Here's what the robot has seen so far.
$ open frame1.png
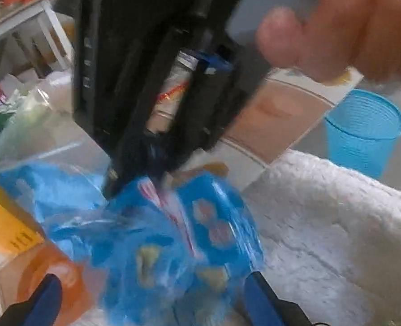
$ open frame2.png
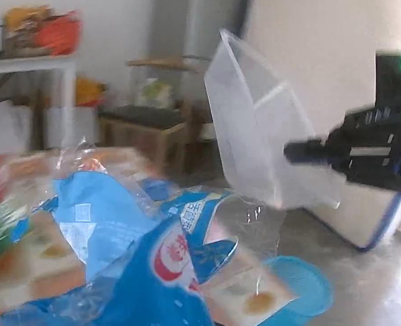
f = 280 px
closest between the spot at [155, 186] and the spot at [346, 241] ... The spot at [155, 186]
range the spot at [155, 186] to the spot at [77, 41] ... 116.9 centimeters
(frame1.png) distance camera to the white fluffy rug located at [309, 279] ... 14.0 centimeters
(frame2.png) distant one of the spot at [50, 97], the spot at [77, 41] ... The spot at [50, 97]
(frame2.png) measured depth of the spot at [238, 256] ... 38.9 centimeters
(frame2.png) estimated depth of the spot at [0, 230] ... 26.3 centimeters
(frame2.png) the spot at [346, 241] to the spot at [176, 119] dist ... 122.2 centimeters
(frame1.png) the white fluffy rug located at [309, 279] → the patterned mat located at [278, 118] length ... 12.3 centimeters
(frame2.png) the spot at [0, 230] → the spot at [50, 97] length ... 207.2 centimeters
